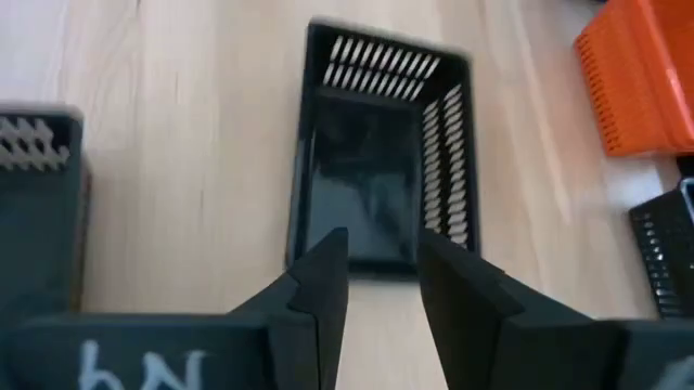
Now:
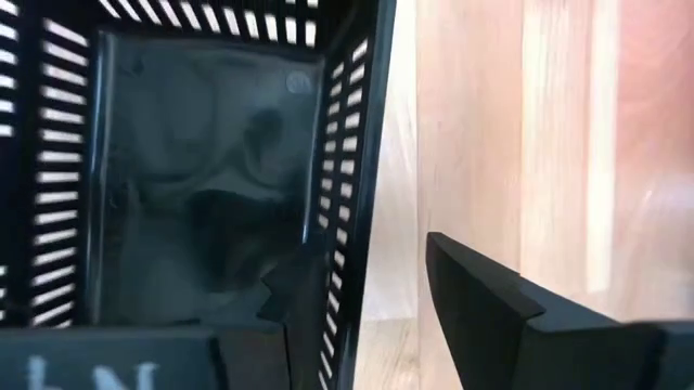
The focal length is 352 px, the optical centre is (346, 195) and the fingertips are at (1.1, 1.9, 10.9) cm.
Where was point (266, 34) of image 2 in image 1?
[392, 94]
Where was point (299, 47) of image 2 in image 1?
[405, 101]
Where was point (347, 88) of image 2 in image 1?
[444, 117]
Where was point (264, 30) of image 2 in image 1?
[393, 92]
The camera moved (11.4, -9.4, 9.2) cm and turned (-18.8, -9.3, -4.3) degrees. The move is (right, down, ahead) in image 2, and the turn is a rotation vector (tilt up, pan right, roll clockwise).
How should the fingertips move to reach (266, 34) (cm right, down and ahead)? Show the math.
Same point in image 1: (392, 94)
Lens distortion: small
With the camera's turn undone = (392, 94) rotated by (18.8, 9.3, 4.3) degrees = (480, -50)
Disparity in x = 480 - 266 = 214 px
Pixels from centre = 480 - 346 = 134 px
Depth = (focal length × move right - pixels from centre × move ahead) / disparity = (352 × 11.4 - 134 × 9.2) / 214 = (4012.8 - 1232.8) / 214 = 2780 / 214 = 13.0 cm
Right of the camera = (x - centre x) × depth / focal length = (266 - 346) × 13.0 / 352 = -3.0 cm
Down from the camera = (y - centre y) × depth / focal length = (34 - 195) × 13.0 / 352 = -5.9 cm
From the fingertips = (right, down, depth) - fingertips = (-3.0, -5.9, 13.0) - (1.1, 1.9, 10.9) = (-4.1, -7.8, 2.1) cm
Would closing now pinch that exact spot? no
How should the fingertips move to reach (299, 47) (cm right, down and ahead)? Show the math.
Same point in image 1: (405, 101)
Lens distortion: small
With the camera's turn undone = (405, 101) rotated by (18.8, 9.3, 4.3) degrees = (495, -40)
Disparity in x = 495 - 299 = 196 px
Pixels from centre = 495 - 346 = 149 px
Depth = (focal length × move right - pixels from centre × move ahead) / disparity = (352 × 11.4 - 149 × 9.2) / 196 = (4012.8 - 1370.8) / 196 = 2642 / 196 = 13.5 cm
Right of the camera = (x - centre x) × depth / focal length = (299 - 346) × 13.5 / 352 = -1.8 cm
Down from the camera = (y - centre y) × depth / focal length = (47 - 195) × 13.5 / 352 = -5.7 cm
From the fingertips = (right, down, depth) - fingertips = (-1.8, -5.7, 13.5) - (1.1, 1.9, 10.9) = (-2.9, -7.6, 2.6) cm
Would closing now pinch that exact spot? no
